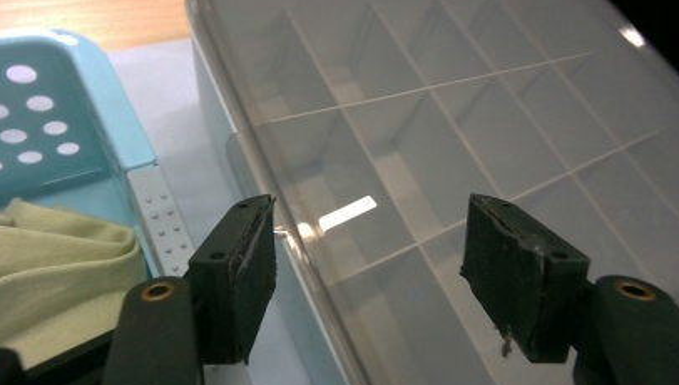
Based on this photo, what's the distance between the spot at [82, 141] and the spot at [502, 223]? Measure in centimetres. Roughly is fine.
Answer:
Going straight from the spot at [82, 141] to the spot at [502, 223] covers 19 centimetres.
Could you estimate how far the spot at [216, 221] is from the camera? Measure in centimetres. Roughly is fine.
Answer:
Measured from the camera, the spot at [216, 221] is 20 centimetres away.
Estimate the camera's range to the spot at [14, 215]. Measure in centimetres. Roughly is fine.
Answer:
In this image, the depth of the spot at [14, 215] is roughly 13 centimetres.
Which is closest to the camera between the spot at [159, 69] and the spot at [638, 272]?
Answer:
From the camera's viewpoint, the closer of the spot at [159, 69] and the spot at [638, 272] is the spot at [638, 272].
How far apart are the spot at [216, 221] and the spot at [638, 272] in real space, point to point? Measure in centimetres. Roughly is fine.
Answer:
The distance of the spot at [216, 221] from the spot at [638, 272] is about 24 centimetres.
